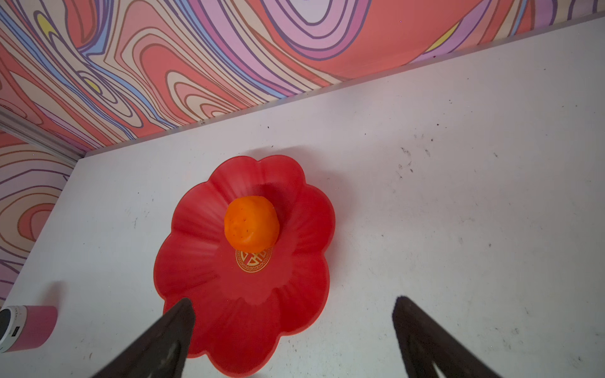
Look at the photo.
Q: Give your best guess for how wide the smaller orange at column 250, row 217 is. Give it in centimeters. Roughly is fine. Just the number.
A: 7
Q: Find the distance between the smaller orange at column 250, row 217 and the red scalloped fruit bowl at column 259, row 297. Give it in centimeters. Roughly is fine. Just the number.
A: 11
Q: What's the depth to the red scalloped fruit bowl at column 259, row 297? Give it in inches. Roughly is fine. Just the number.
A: 11
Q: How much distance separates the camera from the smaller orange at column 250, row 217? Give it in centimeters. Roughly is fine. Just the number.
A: 27
